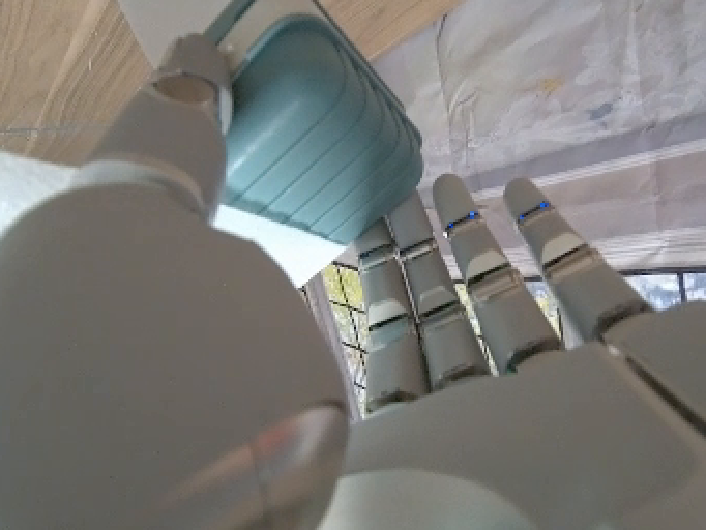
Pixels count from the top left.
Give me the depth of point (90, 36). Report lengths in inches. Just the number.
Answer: 16.6
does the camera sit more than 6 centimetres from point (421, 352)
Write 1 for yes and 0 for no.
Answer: 1
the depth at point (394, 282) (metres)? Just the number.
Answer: 0.147
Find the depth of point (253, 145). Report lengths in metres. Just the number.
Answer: 0.120
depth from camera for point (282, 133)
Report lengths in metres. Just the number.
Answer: 0.119
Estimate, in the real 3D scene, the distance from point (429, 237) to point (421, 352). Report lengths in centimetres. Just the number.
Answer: 3.9
